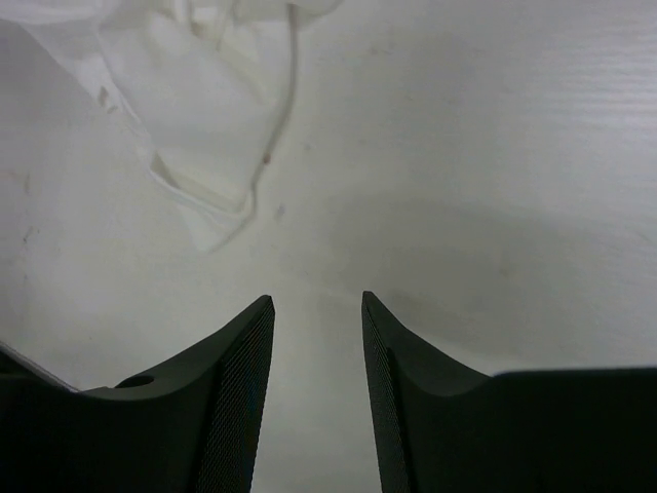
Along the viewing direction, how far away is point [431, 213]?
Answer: 16.9 centimetres
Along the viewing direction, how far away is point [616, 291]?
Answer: 14.1 centimetres
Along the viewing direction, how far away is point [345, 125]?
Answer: 18.2 centimetres
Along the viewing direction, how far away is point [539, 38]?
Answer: 14.2 centimetres
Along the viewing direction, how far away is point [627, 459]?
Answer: 2.9 centimetres
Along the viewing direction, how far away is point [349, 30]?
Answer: 17.5 centimetres
